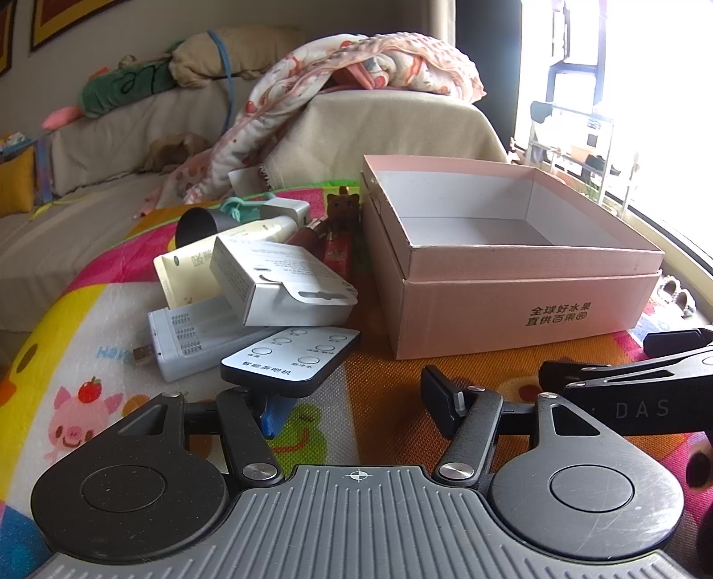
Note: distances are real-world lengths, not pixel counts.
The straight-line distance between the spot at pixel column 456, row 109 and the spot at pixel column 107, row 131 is 1148 mm.
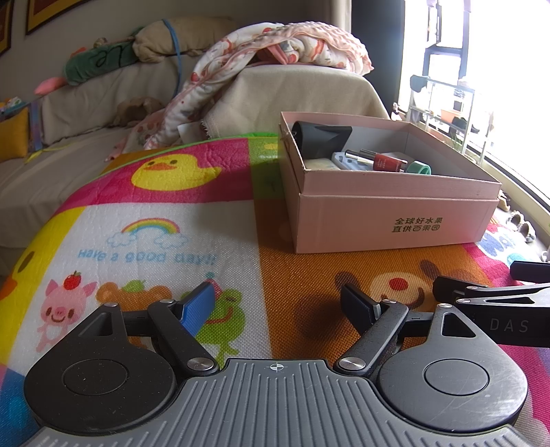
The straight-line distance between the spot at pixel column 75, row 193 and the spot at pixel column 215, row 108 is 264 mm.
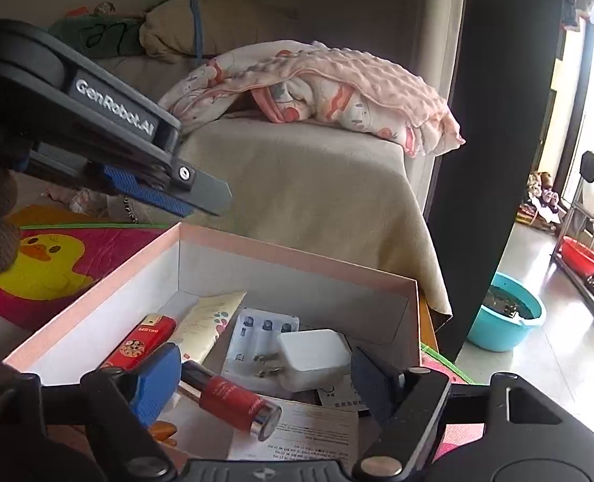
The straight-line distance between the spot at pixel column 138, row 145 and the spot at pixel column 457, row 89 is 786 mm.
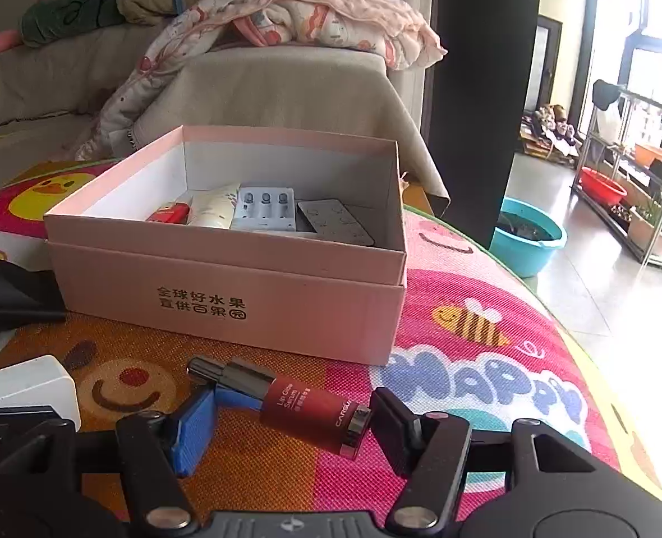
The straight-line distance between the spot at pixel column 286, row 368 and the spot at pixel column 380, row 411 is 93 mm.
